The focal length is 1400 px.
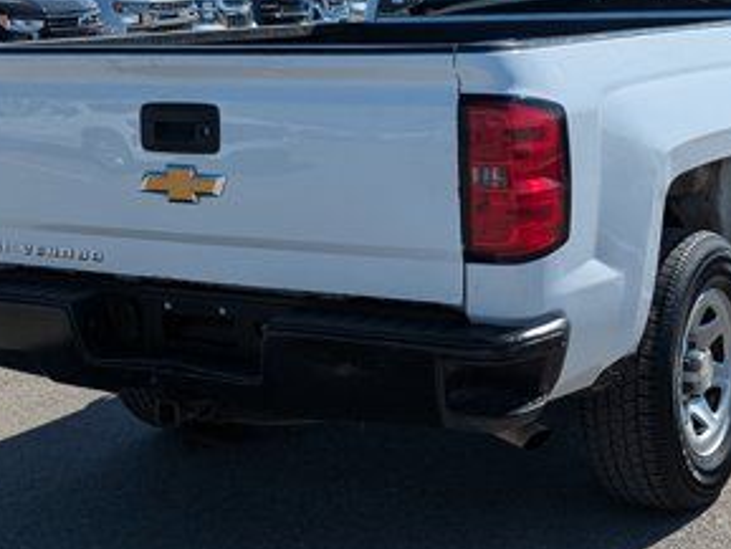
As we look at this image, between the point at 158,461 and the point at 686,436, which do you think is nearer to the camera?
the point at 686,436

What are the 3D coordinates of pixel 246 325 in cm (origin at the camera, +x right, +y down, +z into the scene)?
(-30, 13, 366)

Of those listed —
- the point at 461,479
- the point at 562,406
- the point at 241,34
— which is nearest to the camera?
the point at 562,406

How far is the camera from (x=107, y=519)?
14.3ft

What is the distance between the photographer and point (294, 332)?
11.2ft

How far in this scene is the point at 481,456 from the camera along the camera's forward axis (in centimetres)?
474

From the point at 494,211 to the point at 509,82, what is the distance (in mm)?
299

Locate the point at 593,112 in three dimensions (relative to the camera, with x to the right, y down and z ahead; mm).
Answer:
(556, -394, 3379)

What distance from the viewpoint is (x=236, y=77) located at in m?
3.54

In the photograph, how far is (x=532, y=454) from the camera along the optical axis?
15.7 ft

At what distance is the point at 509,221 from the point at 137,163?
1.09 m

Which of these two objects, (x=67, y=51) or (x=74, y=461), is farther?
(x=74, y=461)

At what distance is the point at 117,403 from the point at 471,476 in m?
1.56

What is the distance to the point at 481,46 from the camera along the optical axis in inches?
127

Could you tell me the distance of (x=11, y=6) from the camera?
12551 millimetres

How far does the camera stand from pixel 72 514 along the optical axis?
441 centimetres

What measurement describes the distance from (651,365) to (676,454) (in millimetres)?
296

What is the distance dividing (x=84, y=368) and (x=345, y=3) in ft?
66.7

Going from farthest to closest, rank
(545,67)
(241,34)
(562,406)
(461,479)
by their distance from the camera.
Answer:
(241,34)
(461,479)
(562,406)
(545,67)

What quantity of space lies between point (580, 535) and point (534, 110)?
1.43 m

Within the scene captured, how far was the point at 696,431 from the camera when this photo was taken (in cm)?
421

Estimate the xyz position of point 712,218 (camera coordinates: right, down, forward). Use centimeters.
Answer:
(111, -18, 445)

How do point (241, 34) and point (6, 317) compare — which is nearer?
point (6, 317)
